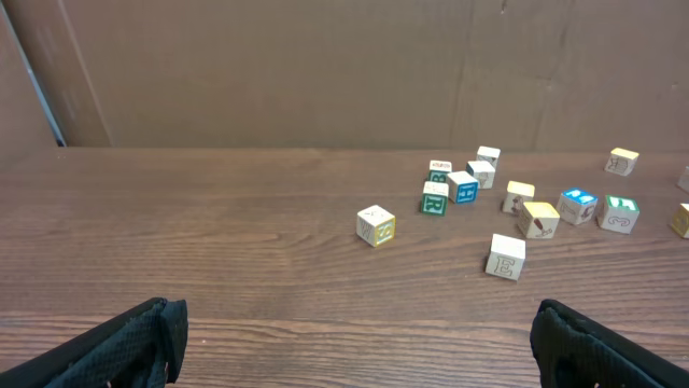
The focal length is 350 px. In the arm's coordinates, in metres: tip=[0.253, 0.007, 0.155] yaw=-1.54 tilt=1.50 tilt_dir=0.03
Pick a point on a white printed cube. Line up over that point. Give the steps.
White printed cube: pixel (374, 219)
Going straight down, the gripper lands: below the image
Offset right in the image ≈ 0.032 m
Offset up in the image ≈ 0.251 m
Image right, in the arm's axes = (cos(yaw), sin(yaw)) = (cos(-1.54), sin(-1.54)) = (0.031, -1.000)
Image up, in the arm's axes = (-sin(yaw), cos(yaw)) = (1.000, 0.031)
Move = offset right * image right + offset up * image up = 0.032 * (0.031, -1.000) + 0.251 * (1.000, 0.031) = (0.252, -0.024) m
Goal = tip + move = (0.253, 0.007) + (0.252, -0.024) = (0.505, -0.017) m
Length of the move = sqrt(0.252^2 + (-0.024)^2) = 0.253 m
Lined up to begin with (within 0.02 m)? 0.253 >= 0.02, so no
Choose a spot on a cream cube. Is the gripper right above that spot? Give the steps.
Cream cube: pixel (520, 190)
Going straight down, the gripper lands: below the image
Offset right in the image ≈ 0.218 m
Offset up in the image ≈ 0.313 m
Image right, in the arm's axes = (cos(yaw), sin(yaw)) = (cos(-1.54), sin(-1.54)) = (0.031, -1.000)
Image up, in the arm's axes = (-sin(yaw), cos(yaw)) = (1.000, 0.031)
Move = offset right * image right + offset up * image up = 0.218 * (0.031, -1.000) + 0.313 * (1.000, 0.031) = (0.320, -0.208) m
Goal = tip + move = (0.253, 0.007) + (0.320, -0.208) = (0.573, -0.201) m
Length of the move = sqrt(0.320^2 + (-0.208)^2) = 0.382 m
Lined up (within 0.02 m)? 0.382 >= 0.02, so no
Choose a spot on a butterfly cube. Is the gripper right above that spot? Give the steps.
Butterfly cube: pixel (577, 203)
Going straight down, the gripper lands: below the image
Offset right in the image ≈ 0.274 m
Offset up in the image ≈ 0.286 m
Image right, in the arm's axes = (cos(yaw), sin(yaw)) = (cos(-1.54), sin(-1.54)) = (0.031, -1.000)
Image up, in the arm's axes = (-sin(yaw), cos(yaw)) = (1.000, 0.031)
Move = offset right * image right + offset up * image up = 0.274 * (0.031, -1.000) + 0.286 * (1.000, 0.031) = (0.294, -0.265) m
Goal = tip + move = (0.253, 0.007) + (0.294, -0.265) = (0.547, -0.258) m
Length of the move = sqrt(0.294^2 + (-0.265)^2) = 0.396 m
Lined up (within 0.02 m)? 0.396 >= 0.02, so no
